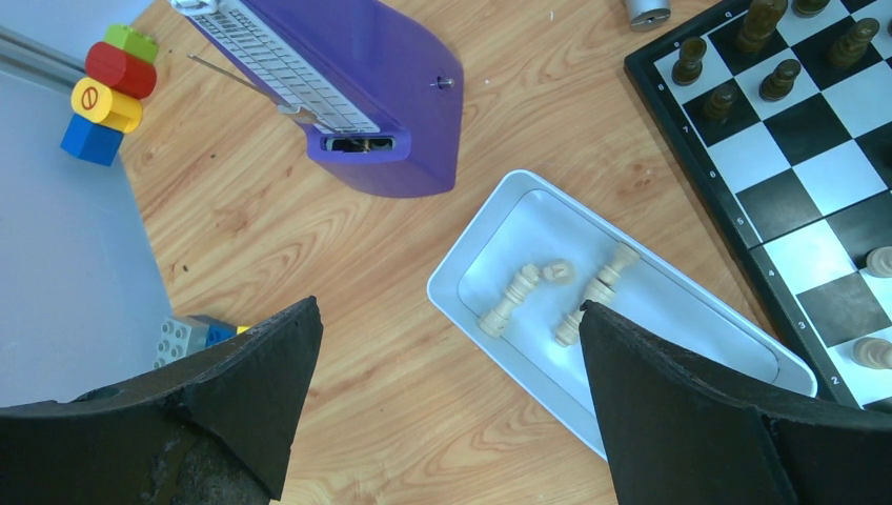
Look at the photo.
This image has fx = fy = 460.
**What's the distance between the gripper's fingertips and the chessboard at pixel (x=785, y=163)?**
22.8 cm

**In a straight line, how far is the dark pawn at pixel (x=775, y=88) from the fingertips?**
23.4 cm

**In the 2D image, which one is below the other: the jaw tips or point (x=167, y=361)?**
Point (x=167, y=361)

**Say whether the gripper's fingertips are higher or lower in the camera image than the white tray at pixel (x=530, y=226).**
Lower

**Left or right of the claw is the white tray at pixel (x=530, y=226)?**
Right

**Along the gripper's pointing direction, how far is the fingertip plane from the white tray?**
13.5 cm

